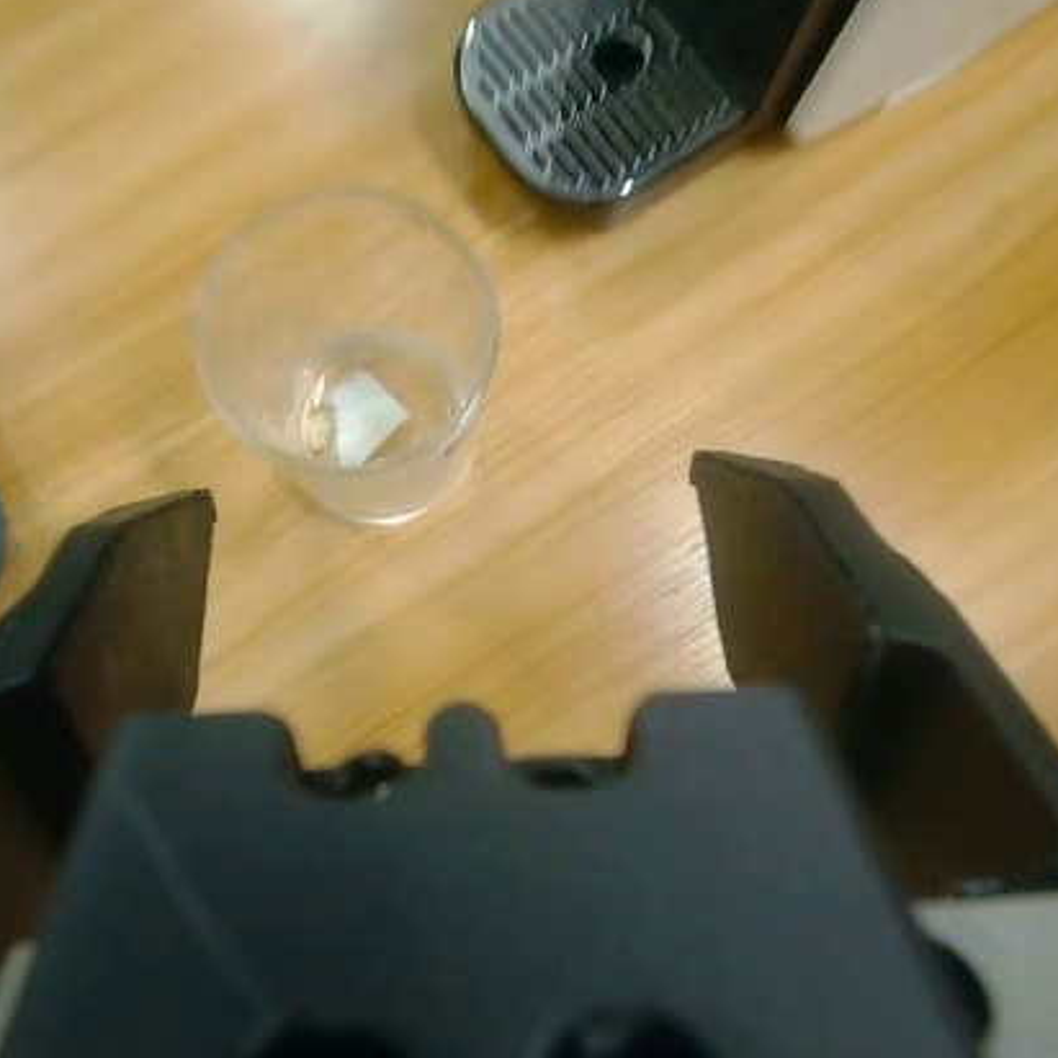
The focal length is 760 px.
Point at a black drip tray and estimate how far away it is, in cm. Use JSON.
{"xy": [585, 88], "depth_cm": 25.0}
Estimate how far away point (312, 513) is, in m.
0.254
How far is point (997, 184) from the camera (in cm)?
27.0
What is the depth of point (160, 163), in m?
0.273
